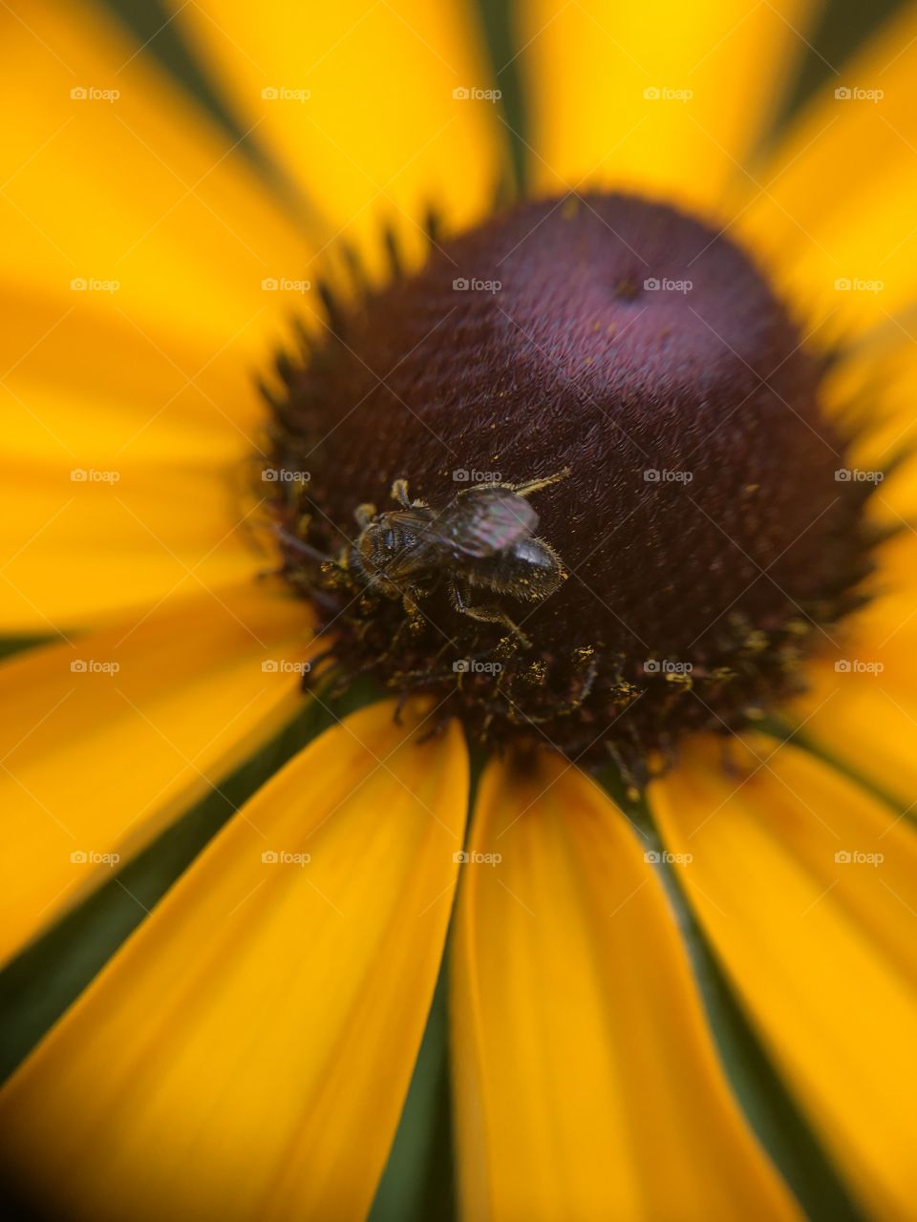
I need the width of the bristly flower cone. 1.5 cm.
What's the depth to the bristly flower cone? 4.2 cm.
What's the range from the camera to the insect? 4.1 cm.
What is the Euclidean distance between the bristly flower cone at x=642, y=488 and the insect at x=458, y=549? 0.5 cm.
